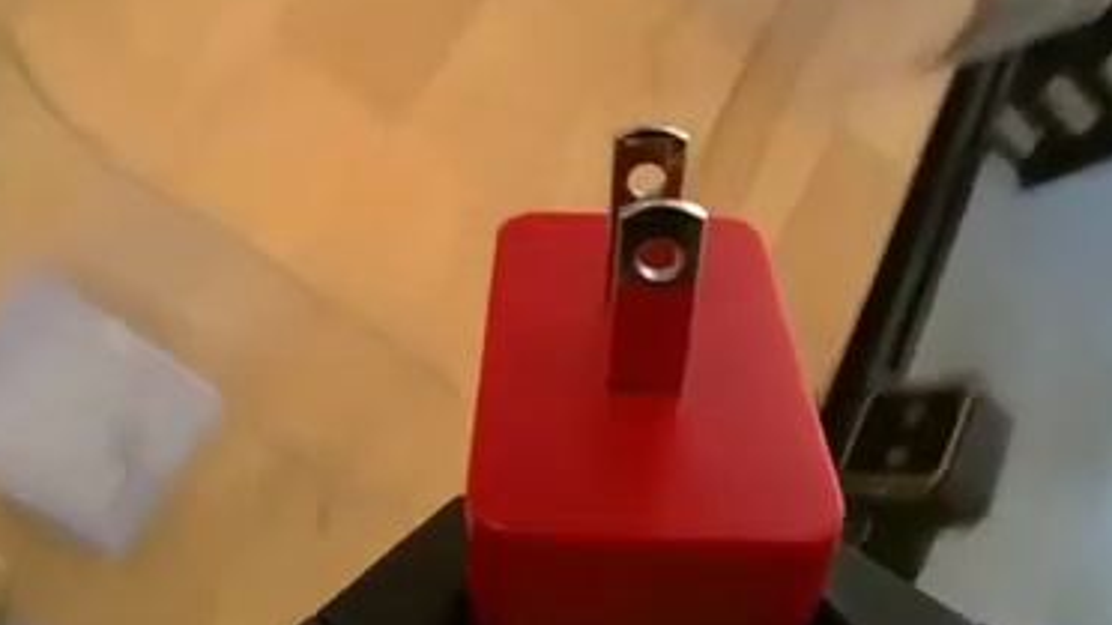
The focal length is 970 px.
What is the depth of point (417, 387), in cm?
29.3
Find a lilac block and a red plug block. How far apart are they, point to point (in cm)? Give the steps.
Lilac block: at (67, 408), depth: about 21.8 cm
Red plug block: at (644, 453), depth: about 7.5 cm
Offset across the image: about 11.1 cm
Depth offset = 21.8 - 7.5 = 14.3 cm
Straight-line distance = sqrt(offset across the image^2 + depth offset^2) = sqrt(11.1^2 + 14.3^2) = 18.1 cm
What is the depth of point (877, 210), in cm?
40.4
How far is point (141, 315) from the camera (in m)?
0.26
